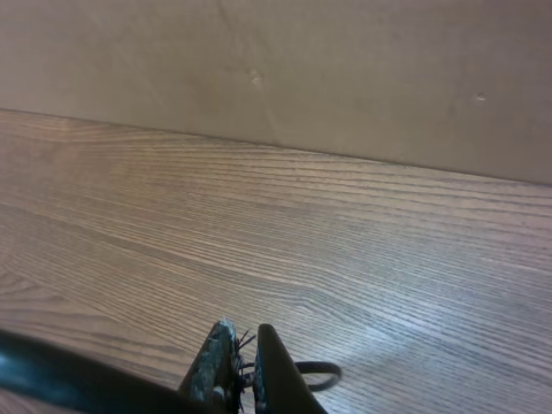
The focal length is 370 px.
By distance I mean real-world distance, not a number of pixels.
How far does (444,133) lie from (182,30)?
252mm

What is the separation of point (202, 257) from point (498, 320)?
11.59 inches

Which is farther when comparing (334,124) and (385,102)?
(334,124)

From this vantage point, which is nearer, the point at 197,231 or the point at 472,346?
the point at 472,346

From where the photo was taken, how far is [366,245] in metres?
0.383

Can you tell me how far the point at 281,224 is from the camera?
16.44 inches

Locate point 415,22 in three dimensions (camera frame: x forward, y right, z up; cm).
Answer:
(25.0, 9.2, 12.2)

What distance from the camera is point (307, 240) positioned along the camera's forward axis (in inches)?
15.84

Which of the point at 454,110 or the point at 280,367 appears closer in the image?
the point at 280,367

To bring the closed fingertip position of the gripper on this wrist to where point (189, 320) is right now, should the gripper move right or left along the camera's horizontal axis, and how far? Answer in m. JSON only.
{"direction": "left", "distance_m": 0.089}

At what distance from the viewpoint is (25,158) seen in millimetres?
592

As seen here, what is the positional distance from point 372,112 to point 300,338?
8.85 inches

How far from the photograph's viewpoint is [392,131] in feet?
1.194

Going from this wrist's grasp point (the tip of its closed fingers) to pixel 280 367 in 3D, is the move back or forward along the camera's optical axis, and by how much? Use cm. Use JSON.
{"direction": "back", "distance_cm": 2.6}

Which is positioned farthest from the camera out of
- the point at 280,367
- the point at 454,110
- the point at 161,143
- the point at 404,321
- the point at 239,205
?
the point at 161,143

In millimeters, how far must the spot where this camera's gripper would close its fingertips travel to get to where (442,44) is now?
249

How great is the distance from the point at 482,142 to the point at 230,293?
28.2cm

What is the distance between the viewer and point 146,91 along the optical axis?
1.444 ft

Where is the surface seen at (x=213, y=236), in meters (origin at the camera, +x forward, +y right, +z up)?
(0.435, -0.074, -0.034)

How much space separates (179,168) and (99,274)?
17.0 centimetres

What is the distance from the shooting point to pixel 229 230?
432 millimetres

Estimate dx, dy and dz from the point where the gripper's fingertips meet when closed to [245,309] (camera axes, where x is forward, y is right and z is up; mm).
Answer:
(295, -26, -73)

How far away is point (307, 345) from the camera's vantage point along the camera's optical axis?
0.360m

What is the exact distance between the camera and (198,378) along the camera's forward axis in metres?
0.065

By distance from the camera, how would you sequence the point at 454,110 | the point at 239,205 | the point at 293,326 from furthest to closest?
1. the point at 239,205
2. the point at 293,326
3. the point at 454,110

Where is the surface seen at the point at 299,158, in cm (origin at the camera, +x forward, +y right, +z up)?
(44.6, 2.7, 5.8)

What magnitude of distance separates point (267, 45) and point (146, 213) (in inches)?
10.68
